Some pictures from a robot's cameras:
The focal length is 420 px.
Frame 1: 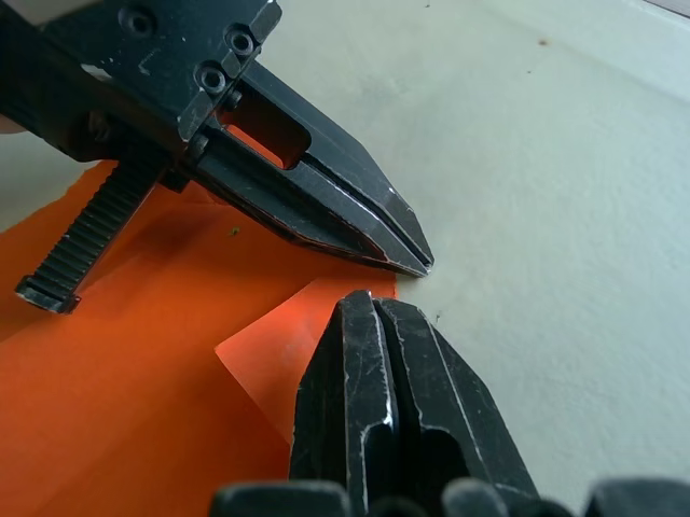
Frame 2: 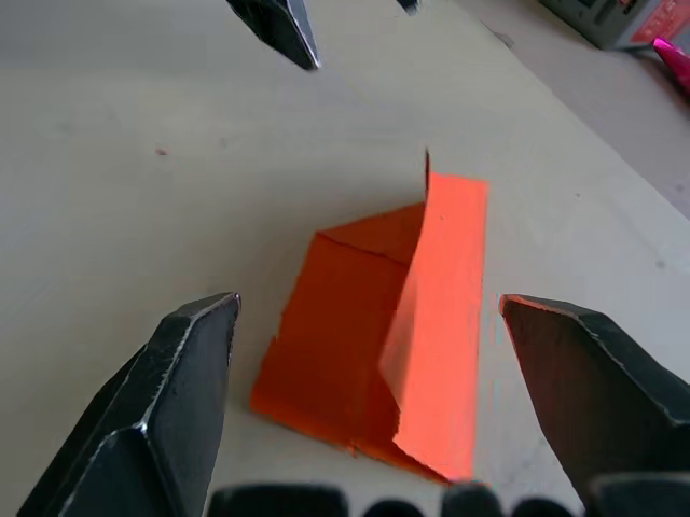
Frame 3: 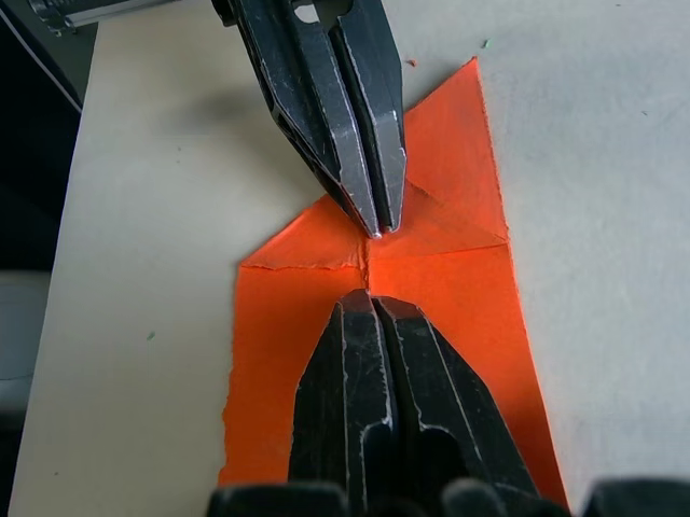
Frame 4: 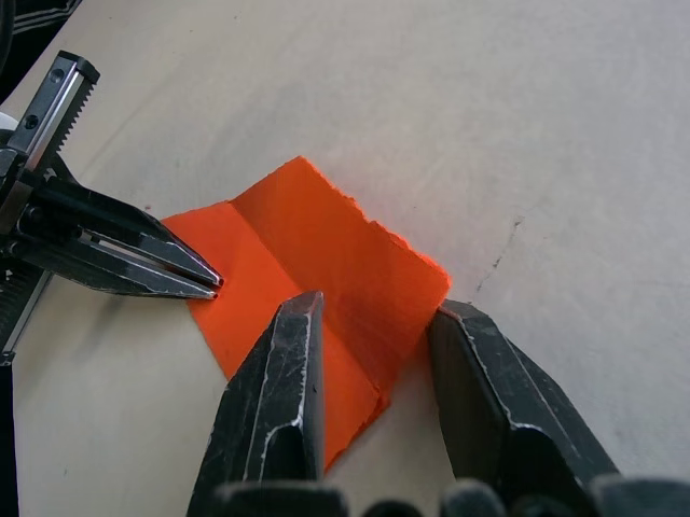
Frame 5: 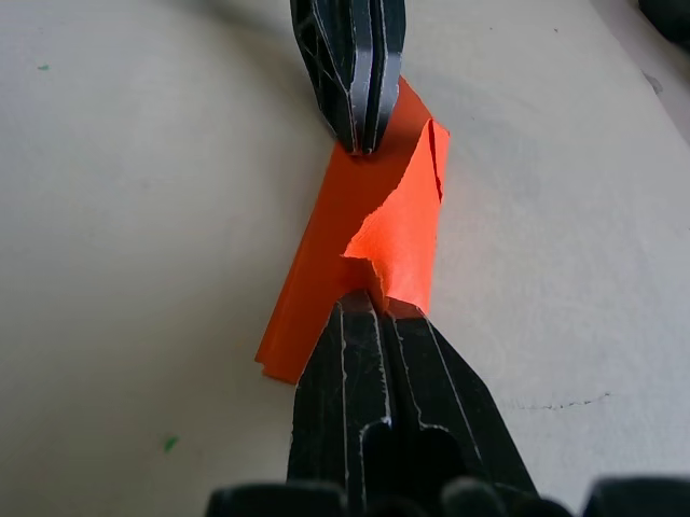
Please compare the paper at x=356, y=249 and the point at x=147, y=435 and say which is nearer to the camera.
the point at x=147, y=435

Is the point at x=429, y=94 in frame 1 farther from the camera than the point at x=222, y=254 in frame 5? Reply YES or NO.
YES

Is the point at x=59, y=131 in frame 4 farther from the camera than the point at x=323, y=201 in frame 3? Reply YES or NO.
YES

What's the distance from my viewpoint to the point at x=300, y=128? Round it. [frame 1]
4 inches

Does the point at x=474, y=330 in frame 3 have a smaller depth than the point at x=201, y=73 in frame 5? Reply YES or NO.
YES

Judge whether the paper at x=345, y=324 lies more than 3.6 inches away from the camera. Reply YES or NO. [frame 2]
YES

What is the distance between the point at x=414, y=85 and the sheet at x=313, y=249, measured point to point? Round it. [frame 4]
3 inches

